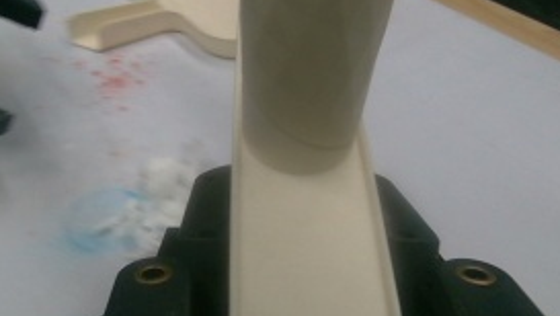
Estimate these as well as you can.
What's the camera depth reading for pixel [511, 93]? Round it. Write numbers in words.
thirty-seven centimetres
In three-dimensional space, how far apart are pixel [308, 282] and pixel [528, 44]? Round it. Write numbers in words.
forty-six centimetres
What's the distance to pixel [351, 31] from the camera position? Round it. Write numbers in words.
seven centimetres
How far back from the lens is pixel [528, 44]? Round it. Write numbers in words.
forty-five centimetres
I need to know if pixel [546, 42] is closer than 30 centimetres to the camera. (Y/N)
N
From where this photo was taken, how far away is pixel [478, 130]? Round it. Write numbers in words.
thirty-three centimetres
